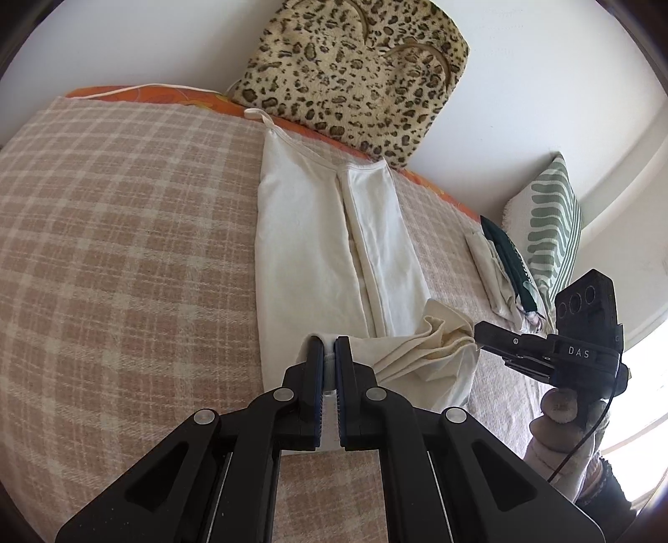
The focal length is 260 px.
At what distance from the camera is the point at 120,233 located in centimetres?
14.4

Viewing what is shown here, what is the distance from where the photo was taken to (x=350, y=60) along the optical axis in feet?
1.042

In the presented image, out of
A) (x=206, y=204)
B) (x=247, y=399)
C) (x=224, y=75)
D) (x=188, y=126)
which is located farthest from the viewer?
(x=224, y=75)

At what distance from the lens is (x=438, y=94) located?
36.9 centimetres

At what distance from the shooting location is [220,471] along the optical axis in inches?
2.12

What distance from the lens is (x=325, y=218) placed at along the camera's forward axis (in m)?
0.248

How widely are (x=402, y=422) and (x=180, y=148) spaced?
0.301 metres

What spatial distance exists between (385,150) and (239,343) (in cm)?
43.7

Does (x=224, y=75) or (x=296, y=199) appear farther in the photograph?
(x=224, y=75)

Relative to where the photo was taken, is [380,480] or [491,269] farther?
[491,269]

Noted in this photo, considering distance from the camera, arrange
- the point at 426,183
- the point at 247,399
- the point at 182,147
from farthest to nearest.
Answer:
1. the point at 426,183
2. the point at 182,147
3. the point at 247,399

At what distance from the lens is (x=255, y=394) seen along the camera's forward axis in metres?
0.142

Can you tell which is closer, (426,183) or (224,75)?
(224,75)

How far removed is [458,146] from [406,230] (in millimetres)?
447

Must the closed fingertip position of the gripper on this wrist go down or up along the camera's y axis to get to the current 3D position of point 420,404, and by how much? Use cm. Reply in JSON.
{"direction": "down", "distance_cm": 4.5}

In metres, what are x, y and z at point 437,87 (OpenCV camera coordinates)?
(0.206, -0.361, 0.356)

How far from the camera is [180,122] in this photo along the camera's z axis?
24.1 cm

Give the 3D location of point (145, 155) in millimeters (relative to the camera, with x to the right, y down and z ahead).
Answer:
(-187, -124, 190)

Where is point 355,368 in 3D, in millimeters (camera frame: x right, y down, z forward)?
(11, 36, 96)

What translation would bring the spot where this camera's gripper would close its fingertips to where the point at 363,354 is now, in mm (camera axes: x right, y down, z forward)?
(19, 8, 6)

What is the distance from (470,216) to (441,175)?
0.466ft

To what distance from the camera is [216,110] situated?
11.65 inches

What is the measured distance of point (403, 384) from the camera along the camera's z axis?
143 mm

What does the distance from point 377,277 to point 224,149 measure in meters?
0.221

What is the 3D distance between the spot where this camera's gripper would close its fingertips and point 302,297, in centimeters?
6.8

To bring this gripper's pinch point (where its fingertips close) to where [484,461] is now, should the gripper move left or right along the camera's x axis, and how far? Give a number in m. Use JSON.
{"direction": "right", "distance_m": 0.043}

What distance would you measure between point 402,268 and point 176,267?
22.2 cm
